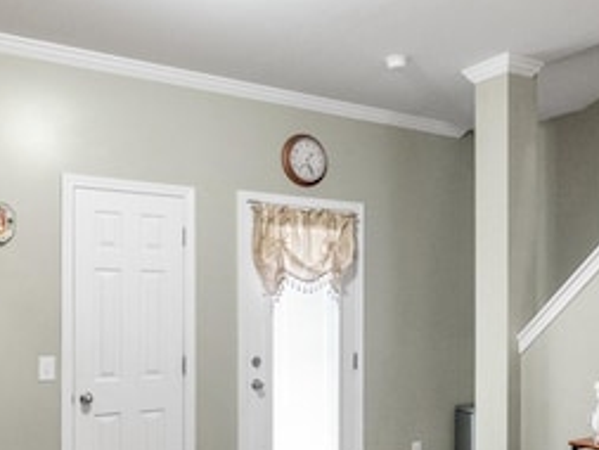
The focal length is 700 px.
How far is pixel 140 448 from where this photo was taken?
3.71m

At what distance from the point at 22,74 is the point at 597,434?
3.26 m

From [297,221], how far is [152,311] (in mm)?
1058

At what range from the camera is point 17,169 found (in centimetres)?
360

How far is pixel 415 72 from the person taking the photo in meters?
4.03

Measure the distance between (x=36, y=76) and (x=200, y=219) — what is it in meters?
1.08

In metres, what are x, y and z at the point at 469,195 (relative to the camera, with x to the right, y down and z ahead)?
(1.26, -0.20, 5.13)

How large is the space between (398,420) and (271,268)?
1435 mm

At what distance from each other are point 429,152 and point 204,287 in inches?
77.0

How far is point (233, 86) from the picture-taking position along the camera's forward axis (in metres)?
4.24

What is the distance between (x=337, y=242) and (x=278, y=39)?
1.37 m

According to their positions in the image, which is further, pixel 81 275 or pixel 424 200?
pixel 424 200

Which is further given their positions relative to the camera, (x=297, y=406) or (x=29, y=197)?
(x=297, y=406)

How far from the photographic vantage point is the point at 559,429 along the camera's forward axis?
340cm

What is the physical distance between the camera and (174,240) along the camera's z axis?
3.95 m

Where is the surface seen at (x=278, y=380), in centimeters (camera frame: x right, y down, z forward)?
(-13, 97, 424)

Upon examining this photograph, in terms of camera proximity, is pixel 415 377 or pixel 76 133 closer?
pixel 76 133

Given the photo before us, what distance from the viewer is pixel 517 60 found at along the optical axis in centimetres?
376

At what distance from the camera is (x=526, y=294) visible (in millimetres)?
3690

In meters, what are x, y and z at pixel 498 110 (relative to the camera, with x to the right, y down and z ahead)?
(1.08, -0.60, 3.80)

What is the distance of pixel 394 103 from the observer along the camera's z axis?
4.61m
